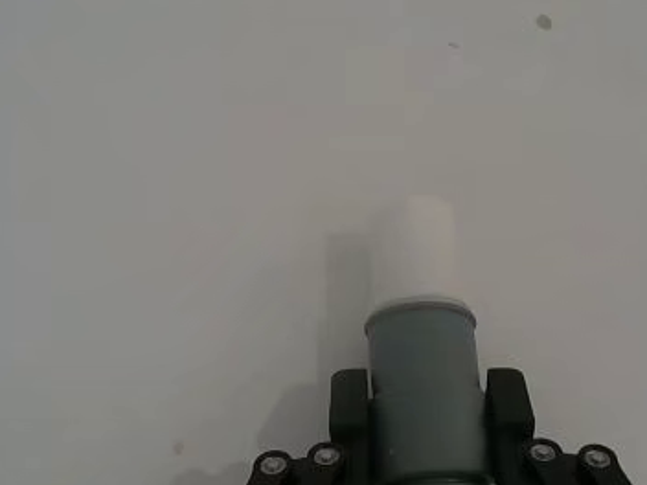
the whitish spigot at pixel <414, 254> depth (from camera) = 173 millimetres
measured depth of the spot at <298, 427> = 161 millimetres
the spot at <640, 127> z distance from camera = 204 millimetres
the spot at <524, 17> distance from viewpoint = 219 millimetres
the spot at <408, 147>/the spot at <140, 406> closer to camera = the spot at <140, 406>
the spot at <458, 462> camera distance = 148 millimetres
the spot at <181, 59> observed depth = 201 millimetres
